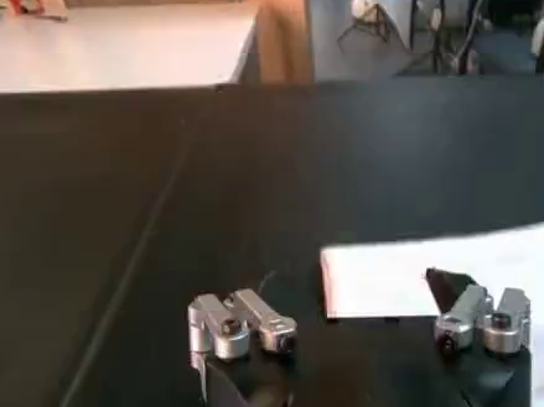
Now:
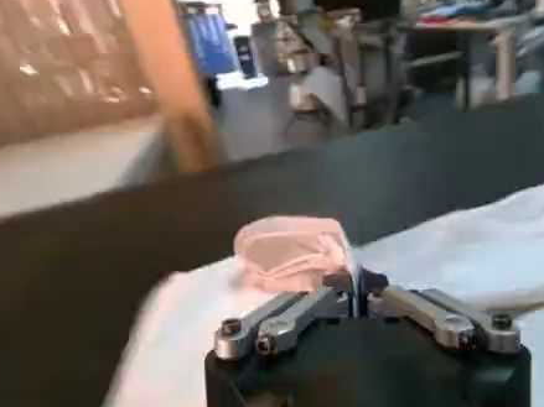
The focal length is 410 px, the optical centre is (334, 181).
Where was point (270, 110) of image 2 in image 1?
[328, 13]
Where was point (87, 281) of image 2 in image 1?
[238, 177]
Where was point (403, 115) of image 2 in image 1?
[470, 49]
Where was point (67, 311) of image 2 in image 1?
[228, 204]
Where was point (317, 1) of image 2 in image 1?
out of view
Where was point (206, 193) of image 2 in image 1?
[333, 109]
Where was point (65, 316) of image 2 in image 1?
[227, 208]
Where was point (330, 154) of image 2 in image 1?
[458, 93]
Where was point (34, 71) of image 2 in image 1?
out of view
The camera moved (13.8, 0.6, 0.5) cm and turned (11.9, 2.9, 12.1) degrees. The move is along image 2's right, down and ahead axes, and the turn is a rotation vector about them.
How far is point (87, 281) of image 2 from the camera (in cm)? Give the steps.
In image 1: (238, 177)
Lens distortion: small
Corrected for the turn = (238, 177) rotated by (-11.9, -2.9, -12.1) degrees = (224, 287)
Parallax in x = 224 - 87 = 137 px
Pixels from centre = 224 - 334 = -110 px
Depth = (focal length * move right - pixels from centre * move ahead) / parallax = (410 * 13.8 - (-110) * 0.5) / 137 = (5658 - (-55)) / 137 = 5713 / 137 = 41.7 cm
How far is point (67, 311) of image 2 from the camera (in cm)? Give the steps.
In image 1: (228, 204)
Lens distortion: small
Corrected for the turn = (228, 204) rotated by (-11.9, -2.9, -12.1) degrees = (218, 318)
Parallax in x = 218 - 67 = 151 px
Pixels from centre = 218 - 334 = -116 px
Depth = (focal length * move right - pixels from centre * move ahead) / parallax = (410 * 13.8 - (-116) * 0.5) / 151 = (5658 - (-58)) / 151 = 5716 / 151 = 37.9 cm
